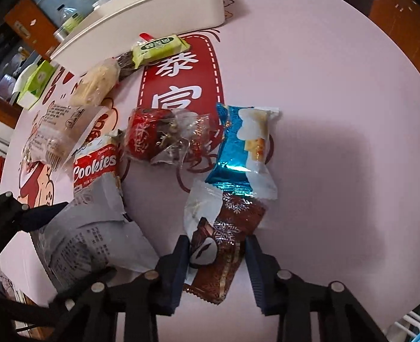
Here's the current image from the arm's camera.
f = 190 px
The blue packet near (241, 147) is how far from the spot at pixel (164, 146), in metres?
0.058 m.
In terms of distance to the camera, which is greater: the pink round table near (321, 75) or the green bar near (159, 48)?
The green bar.
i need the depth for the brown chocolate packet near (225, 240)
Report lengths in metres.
0.110 m.
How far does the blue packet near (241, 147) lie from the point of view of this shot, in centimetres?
11.9 cm.
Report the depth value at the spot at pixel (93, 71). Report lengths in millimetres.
184 mm.
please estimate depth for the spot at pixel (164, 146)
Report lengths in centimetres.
13.7 cm.
